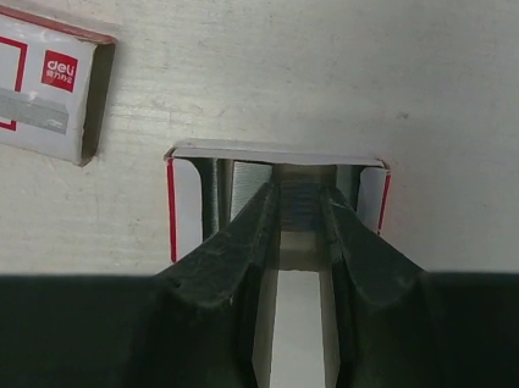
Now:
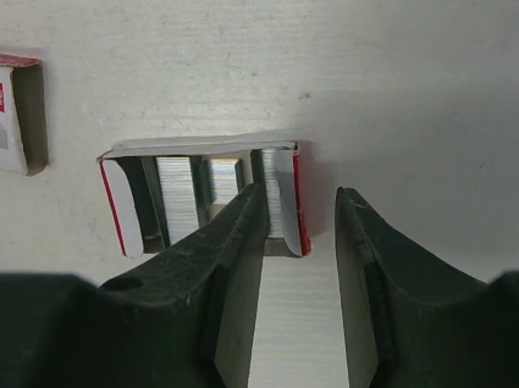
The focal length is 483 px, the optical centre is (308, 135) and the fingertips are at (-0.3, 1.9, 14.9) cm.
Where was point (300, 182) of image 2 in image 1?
[386, 200]
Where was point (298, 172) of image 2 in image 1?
[387, 191]
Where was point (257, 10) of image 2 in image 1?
[373, 24]
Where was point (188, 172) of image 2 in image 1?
[267, 181]
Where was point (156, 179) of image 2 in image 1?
[230, 185]
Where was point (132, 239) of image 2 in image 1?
[187, 246]
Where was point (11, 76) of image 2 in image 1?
[94, 53]
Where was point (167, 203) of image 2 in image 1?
[236, 210]
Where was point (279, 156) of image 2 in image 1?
[369, 174]
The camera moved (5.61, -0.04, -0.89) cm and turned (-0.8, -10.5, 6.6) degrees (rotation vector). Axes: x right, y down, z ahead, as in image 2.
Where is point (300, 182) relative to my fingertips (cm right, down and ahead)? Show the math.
Same point in image 1: (386, 200)
Lens distortion: small
With the camera's turn undone = (386, 200) rotated by (0.8, 10.5, -6.6) degrees = (487, 181)
Disparity in x = 487 - 300 = 187 px
Pixels from centre = 487 - 308 = 179 px
Depth = (focal length * move right - pixels from centre * move ahead) / disparity = (483 * 5.61 - 179 * (-0.89)) / 187 = (2709.63 - (-159.31)) / 187 = 2868.94 / 187 = 15.3 cm
Right of the camera = (x - centre x) * depth / focal length = (300 - 308) * 15.3 / 483 = -0.3 cm
Down from the camera = (y - centre y) * depth / focal length = (182 - 135) * 15.3 / 483 = 1.5 cm
Offset = (right, down, depth) - fingertips = (-0.3, 1.5, 15.3) - (-0.3, 1.9, 14.9) = (0.0, -0.4, 0.4) cm
Between the fingers? maybe
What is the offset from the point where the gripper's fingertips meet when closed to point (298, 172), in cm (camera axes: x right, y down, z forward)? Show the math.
Same point in image 1: (387, 191)
Lens distortion: small
With the camera's turn undone = (387, 191) rotated by (0.8, 10.5, -6.6) degrees = (487, 172)
Disparity in x = 487 - 298 = 189 px
Pixels from centre = 487 - 308 = 179 px
Depth = (focal length * move right - pixels from centre * move ahead) / disparity = (483 * 5.61 - 179 * (-0.89)) / 189 = (2709.63 - (-159.31)) / 189 = 2868.94 / 189 = 15.2 cm
Right of the camera = (x - centre x) * depth / focal length = (298 - 308) * 15.2 / 483 = -0.3 cm
Down from the camera = (y - centre y) * depth / focal length = (172 - 135) * 15.2 / 483 = 1.2 cm
Offset = (right, down, depth) - fingertips = (-0.3, 1.2, 15.2) - (-0.3, 1.9, 14.9) = (0.0, -0.7, 0.3) cm
Between the fingers? maybe
